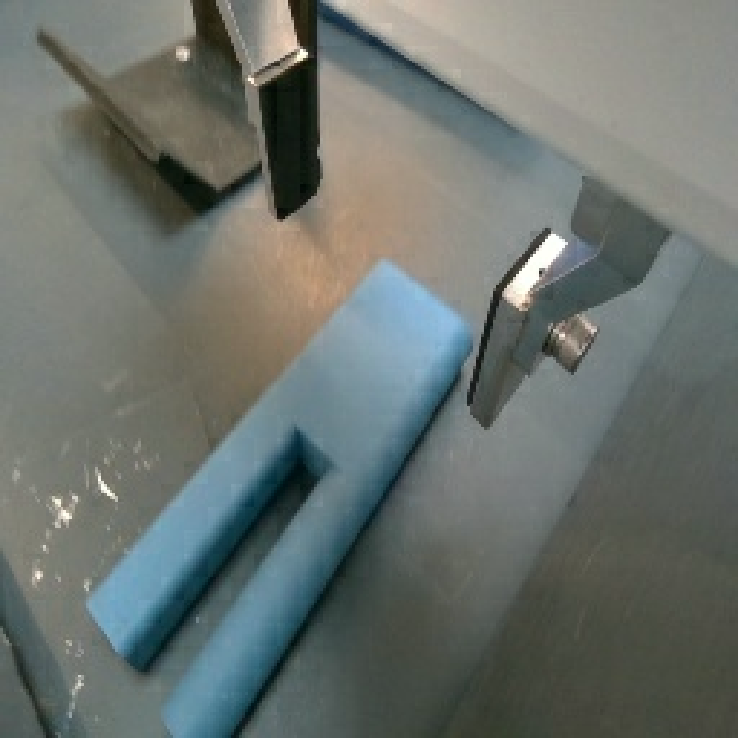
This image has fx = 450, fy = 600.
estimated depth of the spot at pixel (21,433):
17.7 centimeters
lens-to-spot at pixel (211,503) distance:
14.9 centimeters
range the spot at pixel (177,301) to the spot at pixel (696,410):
22.0 centimeters
